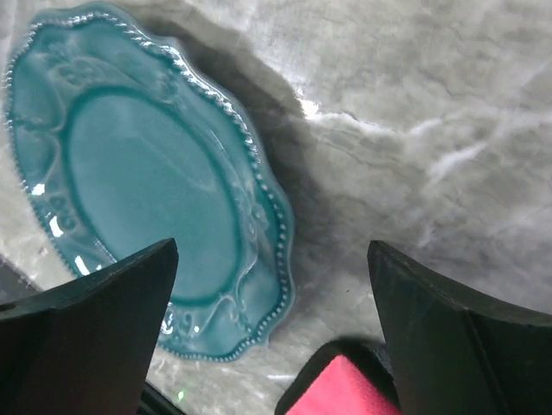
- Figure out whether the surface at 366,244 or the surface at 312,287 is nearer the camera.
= surface at 366,244
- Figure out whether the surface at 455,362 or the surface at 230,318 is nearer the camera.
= surface at 455,362
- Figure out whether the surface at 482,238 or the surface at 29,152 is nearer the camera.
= surface at 482,238
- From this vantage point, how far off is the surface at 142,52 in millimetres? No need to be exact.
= 137
